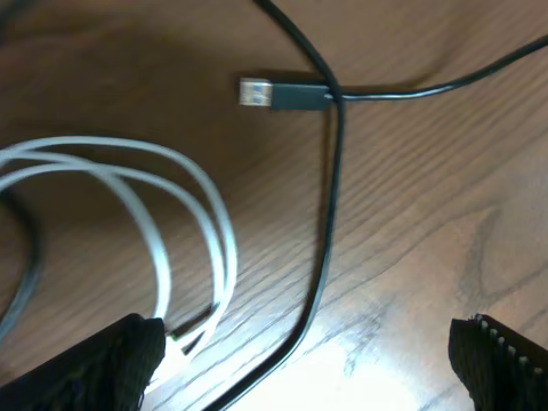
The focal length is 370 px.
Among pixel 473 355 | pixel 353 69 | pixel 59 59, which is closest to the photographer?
pixel 473 355

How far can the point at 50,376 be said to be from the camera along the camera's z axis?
0.220ft

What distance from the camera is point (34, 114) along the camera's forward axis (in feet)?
0.536

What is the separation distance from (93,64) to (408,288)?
0.183 metres

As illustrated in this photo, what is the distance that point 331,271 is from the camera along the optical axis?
0.183 m

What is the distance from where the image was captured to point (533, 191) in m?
0.205

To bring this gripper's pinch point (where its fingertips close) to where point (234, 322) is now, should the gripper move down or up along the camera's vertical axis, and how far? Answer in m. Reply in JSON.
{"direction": "down", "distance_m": 0.021}

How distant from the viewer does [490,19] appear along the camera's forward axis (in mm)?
202

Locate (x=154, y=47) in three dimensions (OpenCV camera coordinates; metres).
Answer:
(-0.053, -0.071, 0.172)

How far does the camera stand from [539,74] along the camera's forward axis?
20.7cm

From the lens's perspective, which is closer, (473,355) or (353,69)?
(473,355)

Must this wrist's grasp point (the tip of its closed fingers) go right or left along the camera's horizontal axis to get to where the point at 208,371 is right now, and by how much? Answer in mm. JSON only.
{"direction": "left", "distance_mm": 38}

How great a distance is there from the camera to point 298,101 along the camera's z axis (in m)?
0.181

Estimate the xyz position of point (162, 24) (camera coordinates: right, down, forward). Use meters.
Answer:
(-0.050, -0.082, 0.173)

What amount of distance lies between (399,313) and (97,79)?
0.181 meters

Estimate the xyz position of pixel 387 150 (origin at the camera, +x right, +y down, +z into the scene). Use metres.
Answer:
(0.060, -0.029, 0.190)

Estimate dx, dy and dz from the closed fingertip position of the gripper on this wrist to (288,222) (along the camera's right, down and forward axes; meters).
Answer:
(-0.001, -0.026, 0.085)

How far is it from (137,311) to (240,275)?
0.153 feet

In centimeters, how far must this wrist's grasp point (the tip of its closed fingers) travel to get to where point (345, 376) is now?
10.6

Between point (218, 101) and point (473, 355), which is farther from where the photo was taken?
point (218, 101)

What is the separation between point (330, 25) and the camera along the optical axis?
0.610 feet

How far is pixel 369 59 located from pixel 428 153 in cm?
5.9

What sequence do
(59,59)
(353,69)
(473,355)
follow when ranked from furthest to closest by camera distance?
1. (353,69)
2. (59,59)
3. (473,355)

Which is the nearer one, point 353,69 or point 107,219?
point 107,219

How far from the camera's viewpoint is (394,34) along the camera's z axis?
192 millimetres

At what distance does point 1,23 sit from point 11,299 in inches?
4.45
